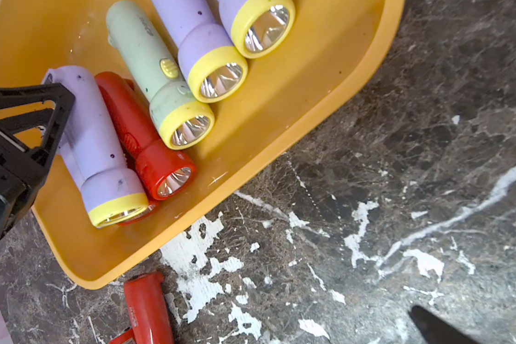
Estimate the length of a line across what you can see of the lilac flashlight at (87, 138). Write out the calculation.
Physical size ≈ 12.1 cm
Opposite edges: (56, 69), (123, 220)
Size in the image = √((123 − 56)² + (220 − 69)²) = 165 px
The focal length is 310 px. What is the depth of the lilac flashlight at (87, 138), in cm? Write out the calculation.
Depth = focal length × physical size ÷ size in the image = 310 × 12.1 ÷ 165 = 22.7 cm
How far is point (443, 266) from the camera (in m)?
0.200
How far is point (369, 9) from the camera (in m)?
0.173
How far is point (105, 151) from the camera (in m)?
0.234
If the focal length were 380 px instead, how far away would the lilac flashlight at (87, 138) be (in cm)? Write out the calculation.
Depth = focal length × physical size ÷ size in the image = 380 × 12.1 ÷ 165 = 27.9 cm
